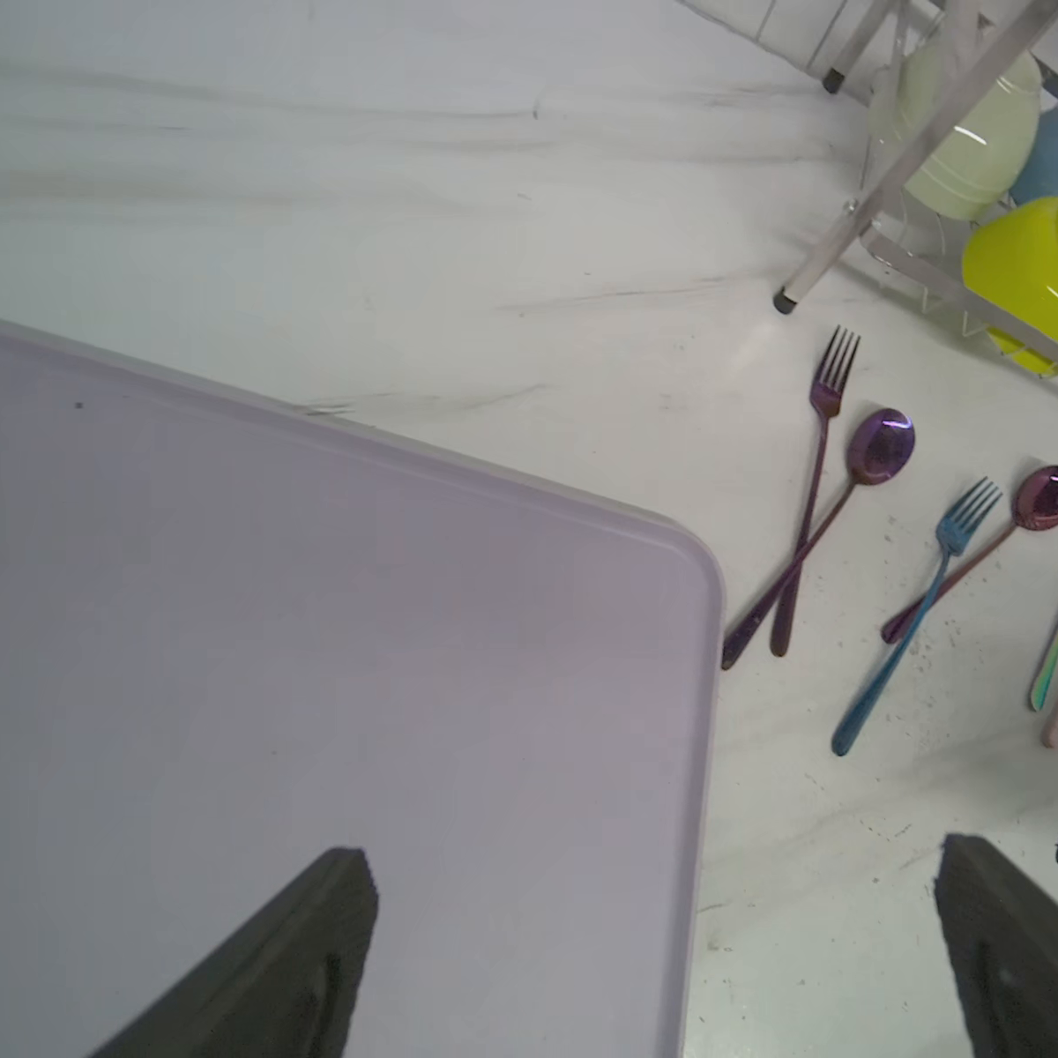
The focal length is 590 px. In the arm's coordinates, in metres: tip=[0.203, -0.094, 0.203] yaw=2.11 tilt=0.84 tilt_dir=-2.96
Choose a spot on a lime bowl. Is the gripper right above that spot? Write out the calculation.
Lime bowl: at (1046, 275)
Going straight down, the gripper lands at: (458, 771)
Offset right in the picture ≈ 0.323 m
Offset up in the picture ≈ 0.267 m
Picture right, in the arm's axes = (cos(yaw), sin(yaw)) = (cos(2.11), sin(2.11)) = (-0.513, 0.858)
Picture up, in the arm's axes = (-sin(yaw), cos(yaw)) = (-0.858, -0.513)
Move = offset right · picture right + offset up · picture up = 0.323 · (-0.513, 0.858) + 0.267 · (-0.858, -0.513) = (-0.395, 0.140) m
Goal = tip + move = (0.203, -0.094) + (-0.395, 0.140) = (-0.192, 0.046) m
Length of the move = √((-0.395)² + 0.140²) = 0.419 m
Lined up (within 0.02 m)? 0.419 ≥ 0.02, so no
